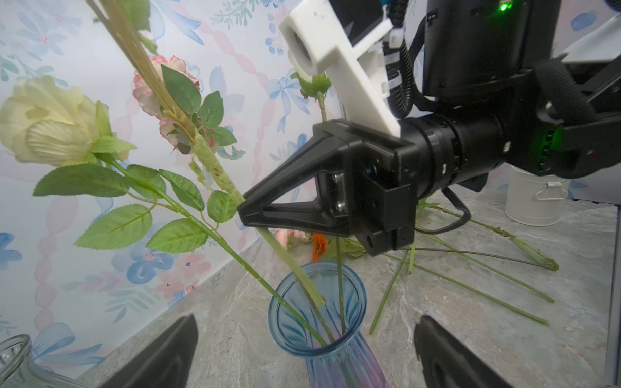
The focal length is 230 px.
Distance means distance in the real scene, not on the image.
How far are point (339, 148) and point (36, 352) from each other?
0.77m

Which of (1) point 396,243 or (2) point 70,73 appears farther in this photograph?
(2) point 70,73

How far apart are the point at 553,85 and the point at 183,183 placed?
31.6cm

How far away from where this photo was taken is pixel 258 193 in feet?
0.50

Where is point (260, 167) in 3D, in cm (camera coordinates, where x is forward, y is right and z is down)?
(75.3, -16.5, -8.1)

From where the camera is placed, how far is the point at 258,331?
469 mm

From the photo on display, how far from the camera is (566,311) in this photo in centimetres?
35.6

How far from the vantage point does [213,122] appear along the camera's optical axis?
27.2 centimetres

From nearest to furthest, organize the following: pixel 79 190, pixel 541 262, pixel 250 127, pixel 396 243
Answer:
1. pixel 396 243
2. pixel 79 190
3. pixel 541 262
4. pixel 250 127

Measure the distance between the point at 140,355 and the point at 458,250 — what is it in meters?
0.57

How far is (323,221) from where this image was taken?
0.17m

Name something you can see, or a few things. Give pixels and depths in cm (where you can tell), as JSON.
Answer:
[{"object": "blue-and-purple glass vase", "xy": [317, 306]}, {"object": "white pot", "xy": [534, 196], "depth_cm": 46.9}]

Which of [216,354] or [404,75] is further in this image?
[216,354]

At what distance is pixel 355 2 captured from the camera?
0.12 meters

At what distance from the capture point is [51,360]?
1.594 feet

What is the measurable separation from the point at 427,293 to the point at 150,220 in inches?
18.25

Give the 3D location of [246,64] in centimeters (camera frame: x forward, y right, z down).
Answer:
(67.2, -18.9, -35.6)

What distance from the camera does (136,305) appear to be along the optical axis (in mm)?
576
